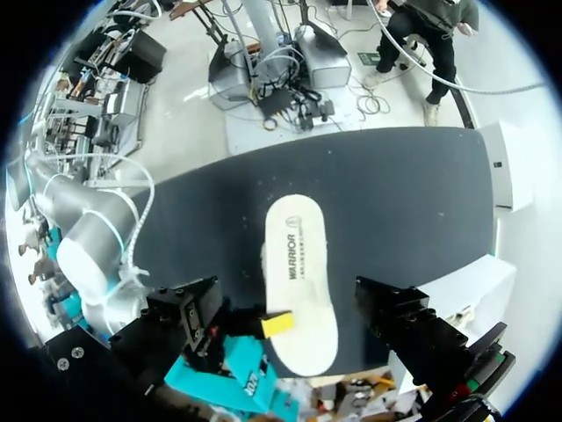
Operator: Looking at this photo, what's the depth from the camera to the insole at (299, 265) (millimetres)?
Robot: Looks like 200 mm.
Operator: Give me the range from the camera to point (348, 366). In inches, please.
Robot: It's 16.0 in away.
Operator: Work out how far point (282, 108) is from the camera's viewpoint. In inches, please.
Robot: Close to 37.5 in.
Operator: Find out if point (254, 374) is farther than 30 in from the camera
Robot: No
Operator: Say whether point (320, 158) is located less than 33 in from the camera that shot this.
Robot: Yes
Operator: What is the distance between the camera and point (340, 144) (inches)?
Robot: Roughly 13.6 in.
